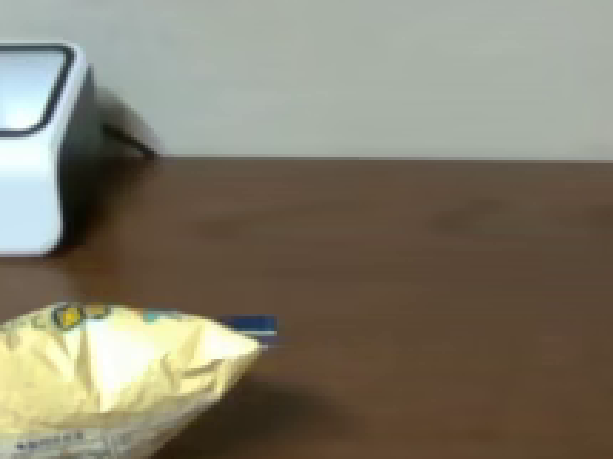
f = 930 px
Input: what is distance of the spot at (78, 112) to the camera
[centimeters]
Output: 53.3
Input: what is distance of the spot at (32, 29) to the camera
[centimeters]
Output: 61.1
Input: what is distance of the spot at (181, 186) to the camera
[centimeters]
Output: 59.0
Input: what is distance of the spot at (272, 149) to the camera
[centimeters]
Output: 62.8
